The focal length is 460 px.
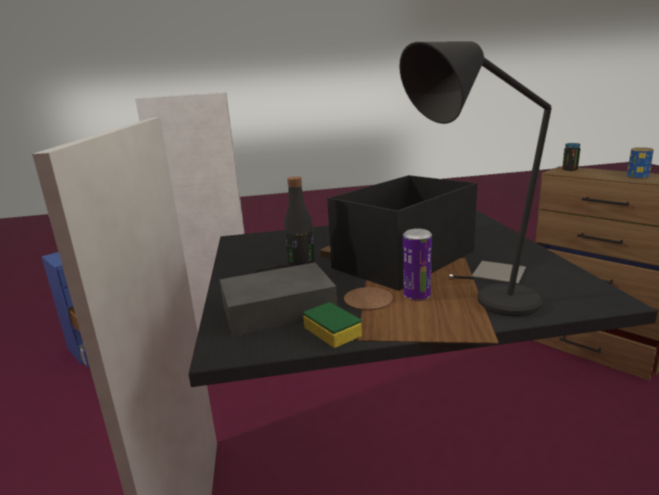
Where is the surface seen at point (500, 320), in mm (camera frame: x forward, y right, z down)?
(825, 304, 130)

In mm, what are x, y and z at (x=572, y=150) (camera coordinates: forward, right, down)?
(1944, 1020, -406)

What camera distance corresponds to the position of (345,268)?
3.477ft

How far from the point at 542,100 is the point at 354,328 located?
0.491 meters

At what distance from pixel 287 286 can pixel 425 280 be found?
26.4 centimetres

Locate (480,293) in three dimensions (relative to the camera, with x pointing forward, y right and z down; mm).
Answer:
(886, 289, 87)

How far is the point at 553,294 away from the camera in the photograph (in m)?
0.910

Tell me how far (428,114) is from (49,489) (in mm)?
1642

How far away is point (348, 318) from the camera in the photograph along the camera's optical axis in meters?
0.795

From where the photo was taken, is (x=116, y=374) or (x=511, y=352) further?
(x=511, y=352)

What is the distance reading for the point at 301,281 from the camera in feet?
2.914

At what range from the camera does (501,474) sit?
4.748 ft

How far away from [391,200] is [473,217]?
0.208m

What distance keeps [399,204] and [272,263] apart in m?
0.366

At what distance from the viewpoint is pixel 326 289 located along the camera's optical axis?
858 mm

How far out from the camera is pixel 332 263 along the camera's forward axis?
1.089m

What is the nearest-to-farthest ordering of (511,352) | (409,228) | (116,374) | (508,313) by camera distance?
(116,374) < (508,313) < (409,228) < (511,352)

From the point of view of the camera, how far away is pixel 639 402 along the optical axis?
1.720 meters

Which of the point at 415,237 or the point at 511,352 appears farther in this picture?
the point at 511,352

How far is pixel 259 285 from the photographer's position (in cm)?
88.1

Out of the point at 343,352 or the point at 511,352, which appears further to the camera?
the point at 511,352

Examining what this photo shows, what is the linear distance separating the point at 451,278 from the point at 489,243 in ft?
0.882

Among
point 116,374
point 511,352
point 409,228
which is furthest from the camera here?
point 511,352
